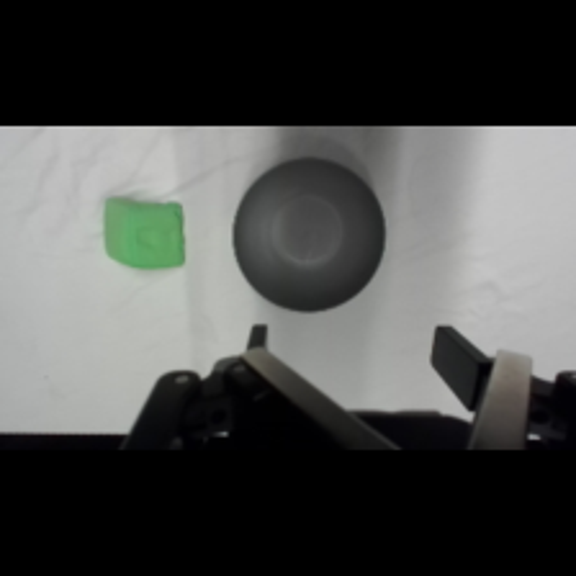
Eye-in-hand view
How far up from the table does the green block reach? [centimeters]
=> The green block rises 4.6 cm from the table.
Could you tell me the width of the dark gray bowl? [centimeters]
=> In reality, the dark gray bowl is 17.6 cm wide.
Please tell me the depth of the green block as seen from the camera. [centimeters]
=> Relative to the camera, the green block sits at a depth of 37.7 cm.
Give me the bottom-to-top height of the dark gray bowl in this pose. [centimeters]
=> In this pose, the height of the dark gray bowl is 4.9 cm.
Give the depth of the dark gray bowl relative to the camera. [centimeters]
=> Judging by eye, the dark gray bowl is 41.5 cm from the camera.
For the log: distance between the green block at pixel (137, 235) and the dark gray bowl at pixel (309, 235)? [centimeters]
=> The direct distance between the green block at pixel (137, 235) and the dark gray bowl at pixel (309, 235) works out to 21.5 cm.
